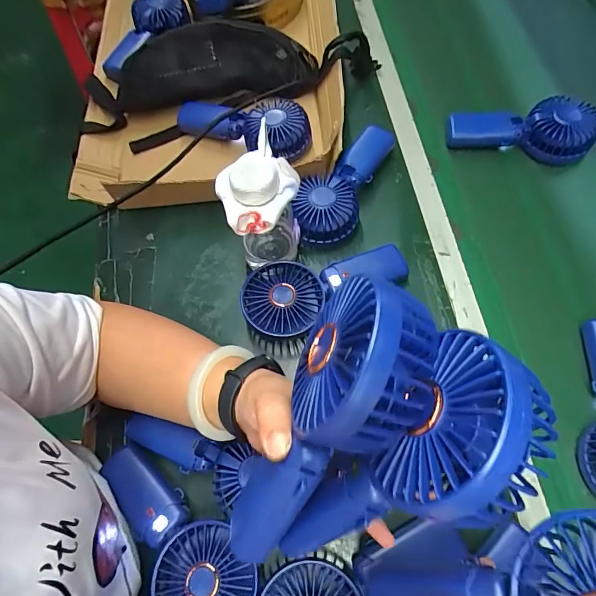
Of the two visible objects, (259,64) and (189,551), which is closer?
(189,551)

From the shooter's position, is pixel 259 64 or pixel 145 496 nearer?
pixel 145 496

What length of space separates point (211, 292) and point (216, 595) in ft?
0.955

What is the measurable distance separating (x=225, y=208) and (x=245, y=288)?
95mm

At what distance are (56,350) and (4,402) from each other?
0.064 metres

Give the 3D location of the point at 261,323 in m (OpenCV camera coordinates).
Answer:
(-0.038, 0.027, 0.430)

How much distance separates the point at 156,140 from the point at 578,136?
0.544 m

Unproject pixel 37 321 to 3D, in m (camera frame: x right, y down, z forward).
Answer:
(-0.195, 0.018, 0.308)

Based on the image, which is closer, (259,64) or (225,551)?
(225,551)

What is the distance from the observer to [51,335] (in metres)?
0.314

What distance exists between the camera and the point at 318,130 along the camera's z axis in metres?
0.559

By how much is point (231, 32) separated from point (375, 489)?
552mm

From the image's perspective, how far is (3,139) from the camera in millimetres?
1520

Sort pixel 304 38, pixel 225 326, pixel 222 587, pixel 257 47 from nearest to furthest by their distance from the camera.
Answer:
pixel 222 587
pixel 225 326
pixel 257 47
pixel 304 38

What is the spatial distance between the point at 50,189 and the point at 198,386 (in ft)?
5.218

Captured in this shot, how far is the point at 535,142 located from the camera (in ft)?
1.738

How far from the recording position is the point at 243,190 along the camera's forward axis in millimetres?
365

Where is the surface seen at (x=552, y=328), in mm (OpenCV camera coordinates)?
(301, 36, 486)

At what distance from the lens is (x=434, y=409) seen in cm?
18.6

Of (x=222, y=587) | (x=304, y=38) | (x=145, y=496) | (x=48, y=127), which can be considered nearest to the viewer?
(x=222, y=587)

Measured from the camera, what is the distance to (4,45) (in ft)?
4.715

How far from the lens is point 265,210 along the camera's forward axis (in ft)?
1.260

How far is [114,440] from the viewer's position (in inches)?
16.42
